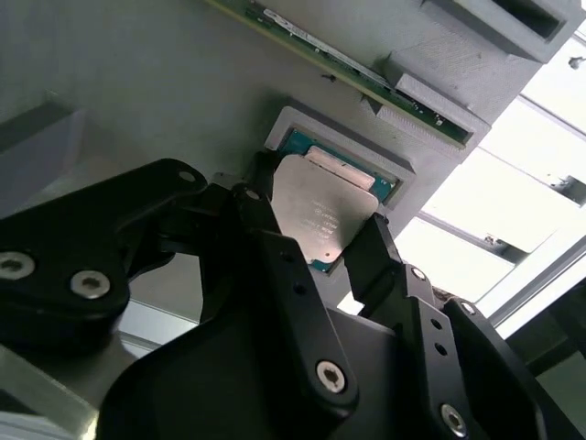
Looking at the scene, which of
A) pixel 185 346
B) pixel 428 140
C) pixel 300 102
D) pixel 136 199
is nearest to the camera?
pixel 185 346

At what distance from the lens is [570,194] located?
0.538ft

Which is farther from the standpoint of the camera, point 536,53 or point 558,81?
point 558,81

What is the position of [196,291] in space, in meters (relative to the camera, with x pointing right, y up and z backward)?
(-0.050, -0.039, -0.191)

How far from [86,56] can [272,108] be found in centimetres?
6.9

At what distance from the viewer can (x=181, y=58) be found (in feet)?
0.425

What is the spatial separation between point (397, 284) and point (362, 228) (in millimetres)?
37

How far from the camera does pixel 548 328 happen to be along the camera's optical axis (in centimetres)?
140.3

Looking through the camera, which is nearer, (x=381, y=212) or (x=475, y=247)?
(x=381, y=212)

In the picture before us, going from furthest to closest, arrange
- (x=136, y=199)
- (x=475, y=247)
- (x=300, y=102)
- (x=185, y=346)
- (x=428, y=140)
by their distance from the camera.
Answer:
1. (x=475, y=247)
2. (x=300, y=102)
3. (x=428, y=140)
4. (x=136, y=199)
5. (x=185, y=346)

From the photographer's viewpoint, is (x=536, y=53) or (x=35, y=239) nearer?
(x=35, y=239)

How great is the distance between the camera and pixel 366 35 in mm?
123

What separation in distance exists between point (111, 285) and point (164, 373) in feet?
0.062

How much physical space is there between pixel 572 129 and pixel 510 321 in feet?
0.365

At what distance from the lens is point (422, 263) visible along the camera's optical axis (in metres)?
0.185

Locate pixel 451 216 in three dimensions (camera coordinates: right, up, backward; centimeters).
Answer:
(7.6, 0.0, -17.1)

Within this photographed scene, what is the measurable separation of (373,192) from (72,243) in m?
0.104

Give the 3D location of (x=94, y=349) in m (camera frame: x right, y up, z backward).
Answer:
(-0.035, -0.023, -0.063)

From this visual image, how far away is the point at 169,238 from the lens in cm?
10.8

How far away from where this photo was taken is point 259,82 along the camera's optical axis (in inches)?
5.24

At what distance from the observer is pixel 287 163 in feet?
0.436

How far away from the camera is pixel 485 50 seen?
124mm

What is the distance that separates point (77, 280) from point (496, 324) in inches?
8.64
